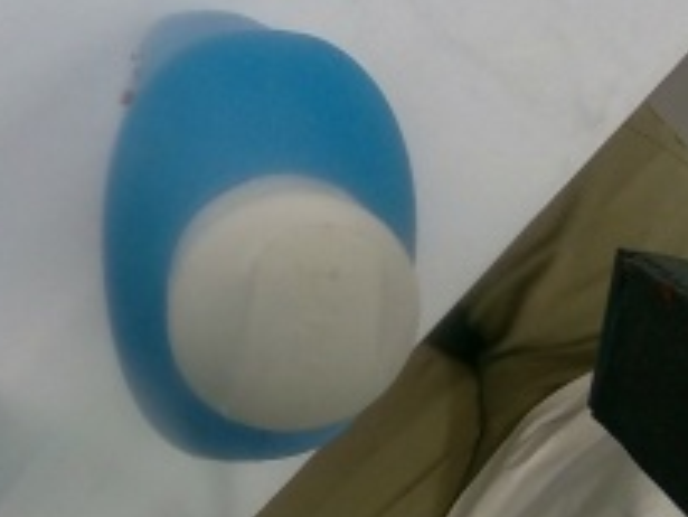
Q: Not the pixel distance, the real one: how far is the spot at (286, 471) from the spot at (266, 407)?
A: 254 millimeters.
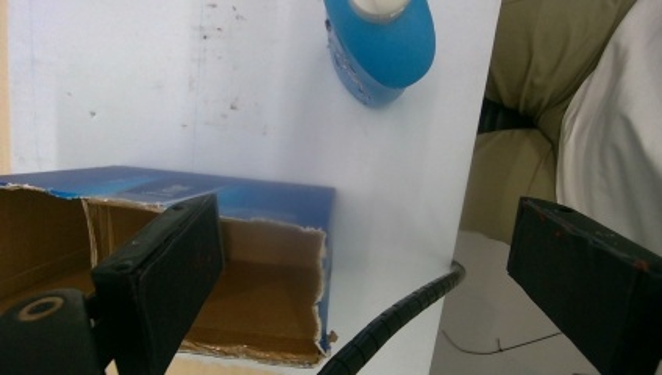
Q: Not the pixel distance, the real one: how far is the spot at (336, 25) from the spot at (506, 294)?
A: 1124 millimeters.
